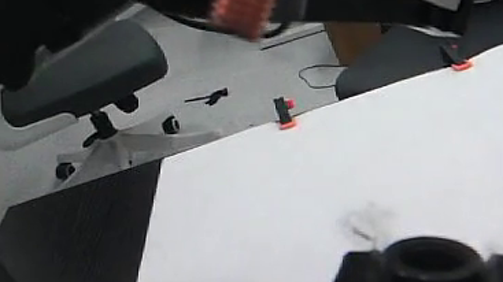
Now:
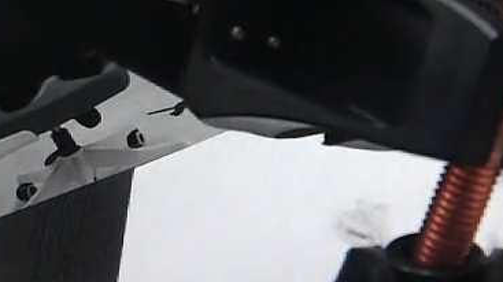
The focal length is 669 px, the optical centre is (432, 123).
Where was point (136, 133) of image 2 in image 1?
[172, 120]
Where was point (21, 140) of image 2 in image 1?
[61, 121]
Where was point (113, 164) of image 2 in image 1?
[148, 149]
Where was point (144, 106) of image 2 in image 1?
[181, 93]
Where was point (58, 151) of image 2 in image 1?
[96, 133]
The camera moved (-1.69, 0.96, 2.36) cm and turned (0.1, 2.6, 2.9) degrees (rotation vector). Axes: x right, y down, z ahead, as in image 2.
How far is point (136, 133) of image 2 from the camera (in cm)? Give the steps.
In image 1: (172, 120)
Lens distortion: small
Corrected for the turn = (172, 120) rotated by (-0.1, -2.6, -2.9) degrees = (137, 135)
Disparity in y = 135 − 133 = 2 px, too small to triangulate
Depth by eye ≈ 225.5 cm
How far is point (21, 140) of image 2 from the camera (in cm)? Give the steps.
In image 1: (61, 121)
Lens distortion: small
Corrected for the turn = (61, 121) rotated by (-0.1, -2.6, -2.9) degrees = (21, 142)
Disparity in y = 142 − 140 = 2 px, too small to triangulate
Depth by eye ≈ 170.8 cm
